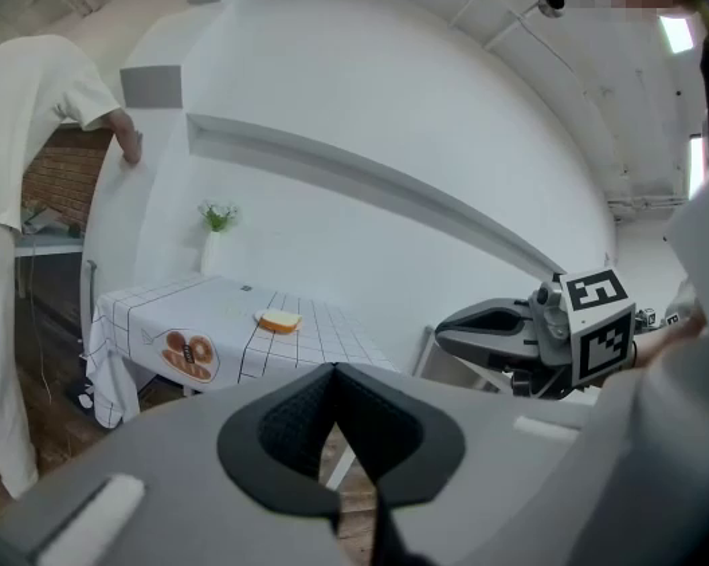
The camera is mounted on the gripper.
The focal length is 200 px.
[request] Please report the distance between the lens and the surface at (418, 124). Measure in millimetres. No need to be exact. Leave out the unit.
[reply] 841
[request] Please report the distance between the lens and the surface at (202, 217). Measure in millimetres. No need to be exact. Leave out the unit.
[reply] 812
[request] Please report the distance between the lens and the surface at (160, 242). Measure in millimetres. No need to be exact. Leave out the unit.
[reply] 720
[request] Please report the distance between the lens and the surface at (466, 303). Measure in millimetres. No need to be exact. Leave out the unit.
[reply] 1281
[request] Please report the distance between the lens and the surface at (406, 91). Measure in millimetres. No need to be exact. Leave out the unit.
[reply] 796
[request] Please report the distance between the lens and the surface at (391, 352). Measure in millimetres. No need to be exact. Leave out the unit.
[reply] 1199
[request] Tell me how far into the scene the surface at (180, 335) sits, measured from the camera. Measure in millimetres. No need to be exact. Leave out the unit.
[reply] 348
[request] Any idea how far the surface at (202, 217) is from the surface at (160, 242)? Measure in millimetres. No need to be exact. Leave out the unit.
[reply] 244
